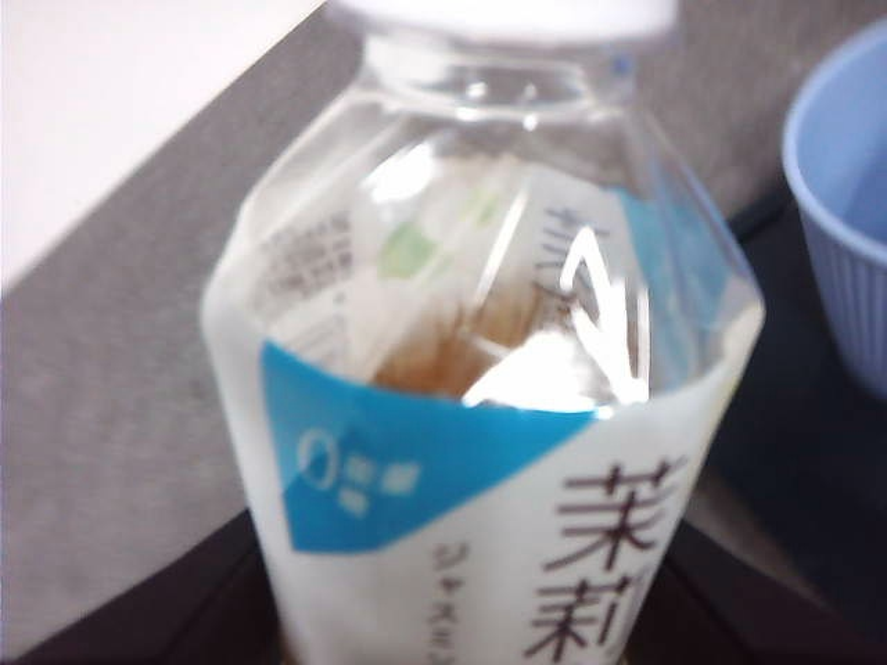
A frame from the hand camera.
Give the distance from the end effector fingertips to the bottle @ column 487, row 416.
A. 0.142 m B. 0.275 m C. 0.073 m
C.
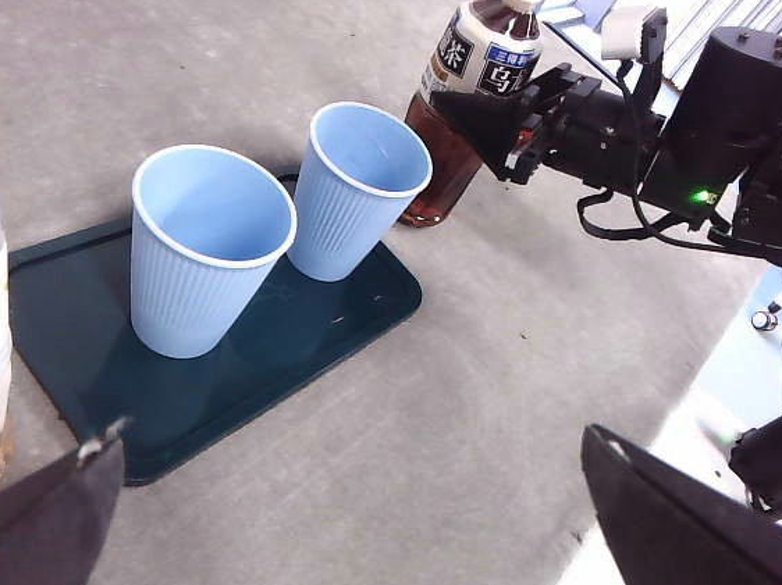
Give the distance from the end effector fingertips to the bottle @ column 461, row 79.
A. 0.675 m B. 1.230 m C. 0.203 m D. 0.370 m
D.
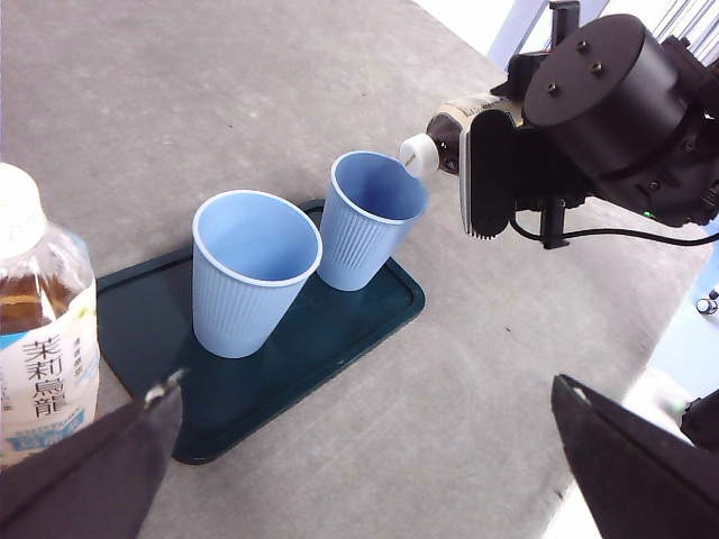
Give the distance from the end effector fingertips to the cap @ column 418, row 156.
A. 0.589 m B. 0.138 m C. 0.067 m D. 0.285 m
D.
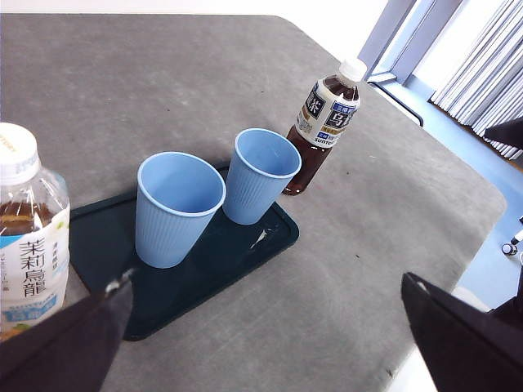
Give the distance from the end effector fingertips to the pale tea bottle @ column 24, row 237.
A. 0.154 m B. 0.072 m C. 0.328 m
A.
